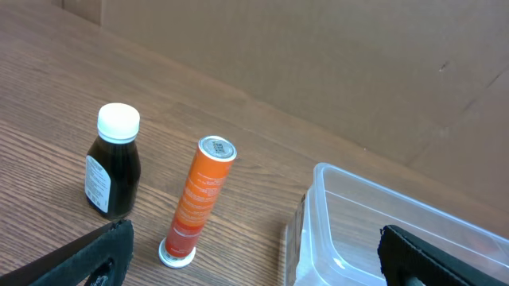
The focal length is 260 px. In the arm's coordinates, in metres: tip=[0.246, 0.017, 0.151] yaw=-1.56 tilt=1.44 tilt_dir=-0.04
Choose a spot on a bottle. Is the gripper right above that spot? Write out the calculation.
Bottle: at (114, 168)
Where the gripper would land: below the image
Offset right in the image ≈ -0.088 m
Offset up in the image ≈ 0.107 m
Image right, in the arm's axes = (cos(yaw), sin(yaw)) = (cos(-1.56), sin(-1.56)) = (0.011, -1.000)
Image up, in the arm's axes = (-sin(yaw), cos(yaw)) = (1.000, 0.011)
Move = offset right · image right + offset up · image up = -0.088 · (0.011, -1.000) + 0.107 · (1.000, 0.011) = (0.106, 0.089) m
Target = tip + move = (0.246, 0.017) + (0.106, 0.089) = (0.352, 0.106) m
Length of the move = √(0.106² + 0.089²) = 0.138 m
Lined up (within 0.02 m)? 0.138 ≥ 0.02, so no
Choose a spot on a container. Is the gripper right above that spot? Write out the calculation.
Container: at (348, 206)
Where the gripper would land: below the image
Offset right in the image ≈ 0.153 m
Offset up in the image ≈ 0.145 m
Image right, in the arm's axes = (cos(yaw), sin(yaw)) = (cos(-1.56), sin(-1.56)) = (0.011, -1.000)
Image up, in the arm's axes = (-sin(yaw), cos(yaw)) = (1.000, 0.011)
Move = offset right · image right + offset up · image up = 0.153 · (0.011, -1.000) + 0.145 · (1.000, 0.011) = (0.147, -0.151) m
Target = tip + move = (0.246, 0.017) + (0.147, -0.151) = (0.393, -0.134) m
Length of the move = √(0.147² + (-0.151)²) = 0.211 m
Lined up (within 0.02 m)? 0.211 ≥ 0.02, so no
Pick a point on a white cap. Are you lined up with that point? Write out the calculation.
White cap: at (119, 115)
Where the gripper would land: below the image
Offset right in the image ≈ -0.095 m
Offset up in the image ≈ 0.122 m
Image right, in the arm's axes = (cos(yaw), sin(yaw)) = (cos(-1.56), sin(-1.56)) = (0.011, -1.000)
Image up, in the arm's axes = (-sin(yaw), cos(yaw)) = (1.000, 0.011)
Move = offset right · image right + offset up · image up = -0.095 · (0.011, -1.000) + 0.122 · (1.000, 0.011) = (0.121, 0.096) m
Target = tip + move = (0.246, 0.017) + (0.121, 0.096) = (0.367, 0.113) m
Length of the move = √(0.121² + 0.096²) = 0.154 m
Lined up (within 0.02 m)? 0.154 ≥ 0.02, so no
